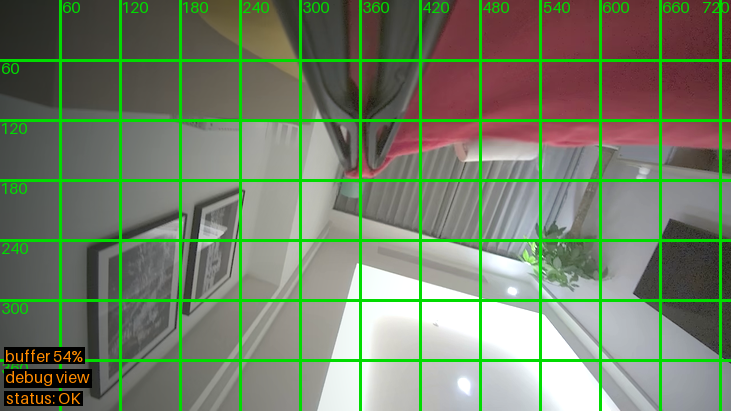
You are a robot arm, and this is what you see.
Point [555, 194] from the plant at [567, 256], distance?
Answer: 104 cm.
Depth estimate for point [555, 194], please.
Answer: 366 cm.
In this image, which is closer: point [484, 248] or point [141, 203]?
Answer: Point [141, 203].
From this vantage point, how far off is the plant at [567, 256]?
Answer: 291 cm.
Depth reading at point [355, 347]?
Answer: 211 cm.
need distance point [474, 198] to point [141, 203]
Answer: 362 cm.
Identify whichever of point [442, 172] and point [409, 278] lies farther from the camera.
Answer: Point [442, 172].
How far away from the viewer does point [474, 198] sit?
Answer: 380 cm.
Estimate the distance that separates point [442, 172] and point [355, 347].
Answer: 244 cm.
